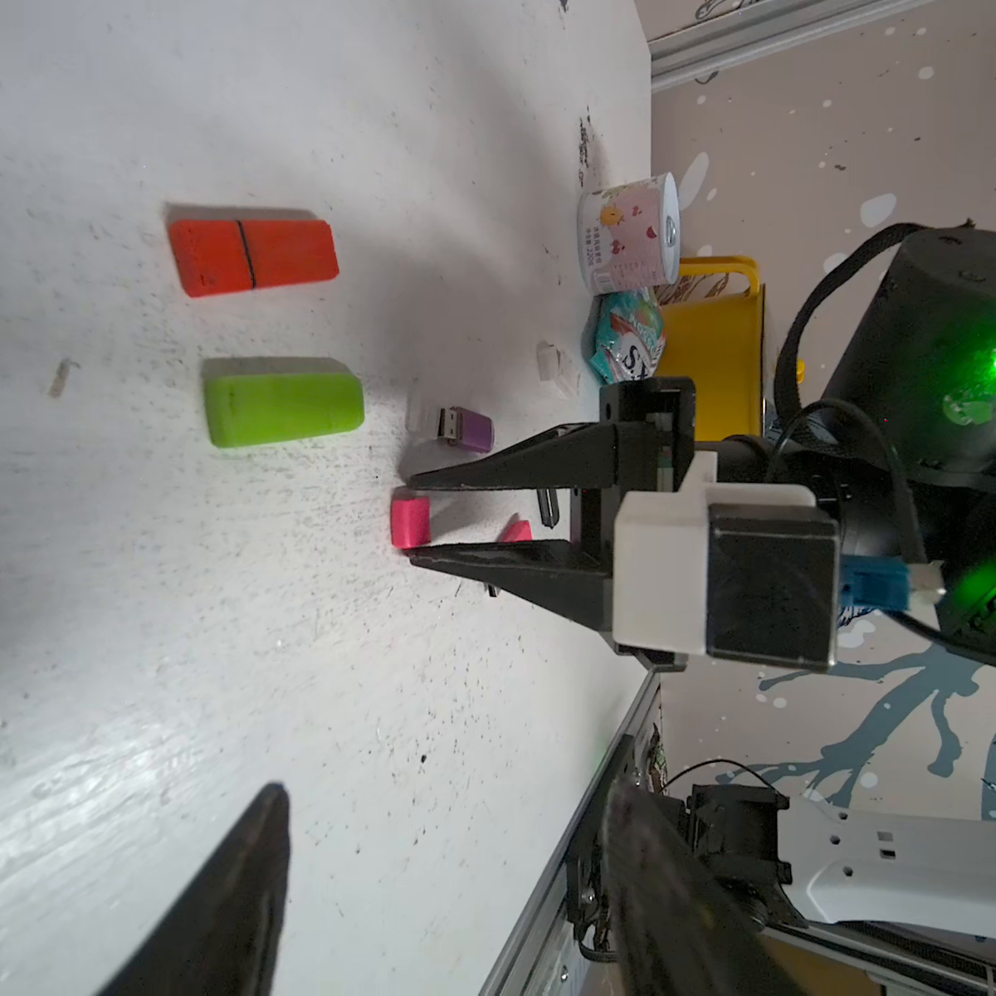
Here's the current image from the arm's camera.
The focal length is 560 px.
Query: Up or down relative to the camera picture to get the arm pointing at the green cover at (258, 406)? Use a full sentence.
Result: To face the green cover at (258, 406) head-on, the arm should shift in its camera frame up.
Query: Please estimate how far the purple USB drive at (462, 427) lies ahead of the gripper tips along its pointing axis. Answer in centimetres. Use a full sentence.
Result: Projected onto the approach axis, the distance from the fingertips to the purple USB drive at (462, 427) comes to 18.0 cm.
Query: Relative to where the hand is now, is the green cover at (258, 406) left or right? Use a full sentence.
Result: For alignment with the green cover at (258, 406), the direction of travel is left.
